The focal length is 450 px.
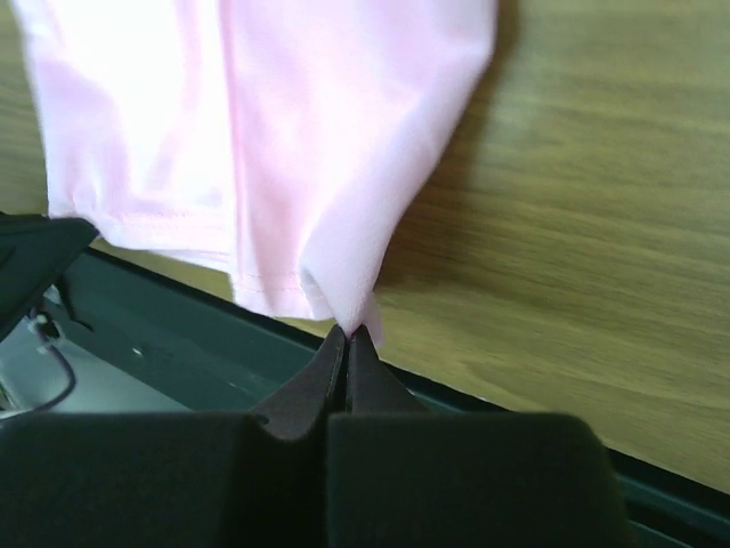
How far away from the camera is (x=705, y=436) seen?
5.82 inches

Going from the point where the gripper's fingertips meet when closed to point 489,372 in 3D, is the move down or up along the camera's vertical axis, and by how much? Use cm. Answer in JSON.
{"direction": "down", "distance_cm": 1.9}

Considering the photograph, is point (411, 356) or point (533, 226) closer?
point (533, 226)

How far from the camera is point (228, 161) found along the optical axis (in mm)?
182

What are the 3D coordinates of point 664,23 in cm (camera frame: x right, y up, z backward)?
(6.8, 5.8, -10.1)

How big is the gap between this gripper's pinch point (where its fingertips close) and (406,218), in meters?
0.05

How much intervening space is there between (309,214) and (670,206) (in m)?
0.12

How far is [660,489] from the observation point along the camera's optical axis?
0.549 ft

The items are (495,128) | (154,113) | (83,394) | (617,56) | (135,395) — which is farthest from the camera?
(83,394)

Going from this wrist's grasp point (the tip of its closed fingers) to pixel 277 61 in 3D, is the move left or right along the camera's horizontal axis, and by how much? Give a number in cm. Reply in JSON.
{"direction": "left", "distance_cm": 2.5}

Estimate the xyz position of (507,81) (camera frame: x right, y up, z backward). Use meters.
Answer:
(0.039, 0.054, -0.124)

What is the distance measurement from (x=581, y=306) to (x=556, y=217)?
0.03 metres

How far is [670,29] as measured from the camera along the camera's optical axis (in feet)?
0.33

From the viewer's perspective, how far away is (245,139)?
175 millimetres

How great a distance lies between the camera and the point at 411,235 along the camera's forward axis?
0.17m

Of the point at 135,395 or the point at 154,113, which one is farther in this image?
the point at 135,395

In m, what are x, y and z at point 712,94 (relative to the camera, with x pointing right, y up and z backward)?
(0.080, 0.042, -0.103)

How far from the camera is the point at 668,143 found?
0.367ft

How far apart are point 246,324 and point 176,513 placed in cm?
23.3

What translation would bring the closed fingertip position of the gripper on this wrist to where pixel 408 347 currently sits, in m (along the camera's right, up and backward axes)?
(0.024, -0.012, -0.049)

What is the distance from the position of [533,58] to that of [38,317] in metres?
0.50

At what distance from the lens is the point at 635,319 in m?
0.14

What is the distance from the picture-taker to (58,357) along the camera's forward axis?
46.3cm

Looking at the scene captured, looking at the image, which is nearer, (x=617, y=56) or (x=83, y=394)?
(x=617, y=56)

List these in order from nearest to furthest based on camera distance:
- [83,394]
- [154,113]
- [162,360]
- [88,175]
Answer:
1. [154,113]
2. [88,175]
3. [162,360]
4. [83,394]

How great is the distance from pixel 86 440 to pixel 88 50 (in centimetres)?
22.5

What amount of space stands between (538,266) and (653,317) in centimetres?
3.7
